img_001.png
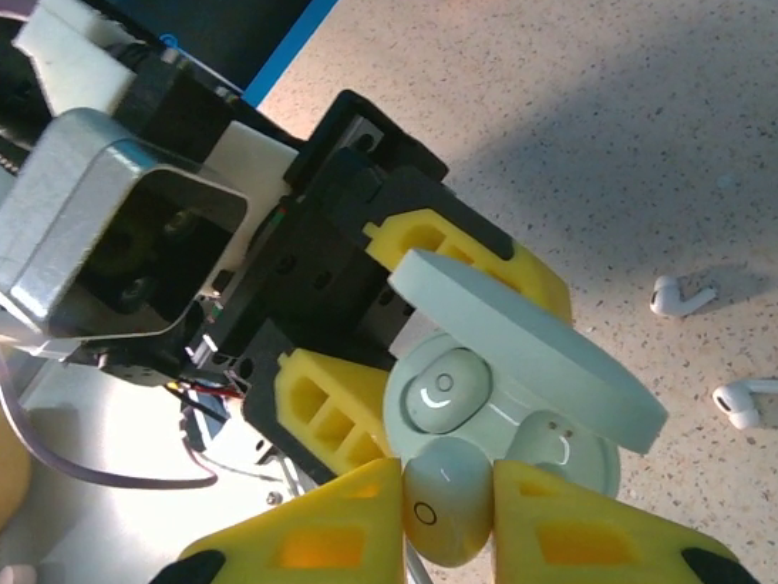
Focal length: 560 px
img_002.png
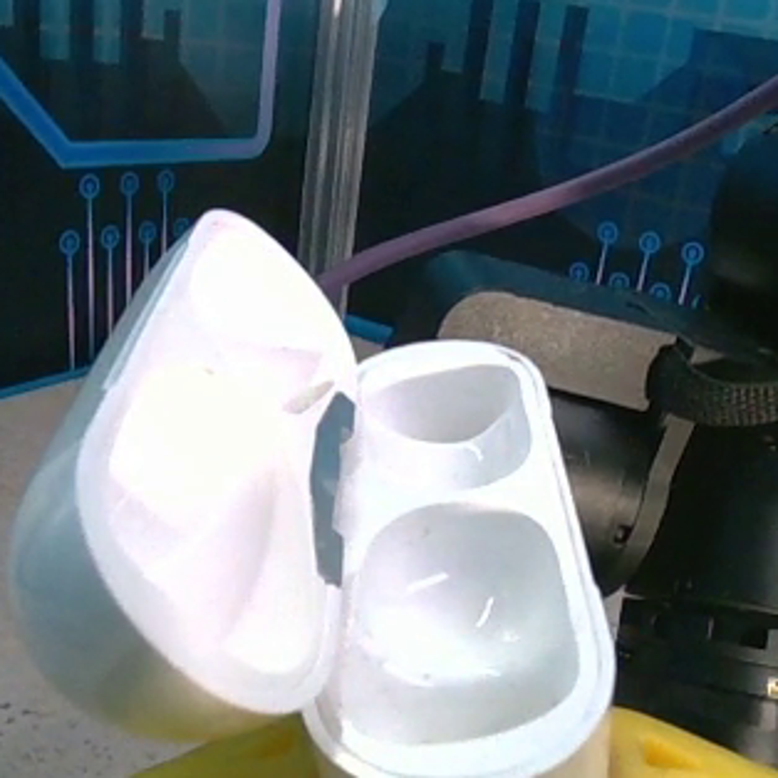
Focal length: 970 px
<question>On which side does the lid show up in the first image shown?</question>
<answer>right</answer>
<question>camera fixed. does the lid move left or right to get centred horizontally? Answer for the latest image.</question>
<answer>right</answer>
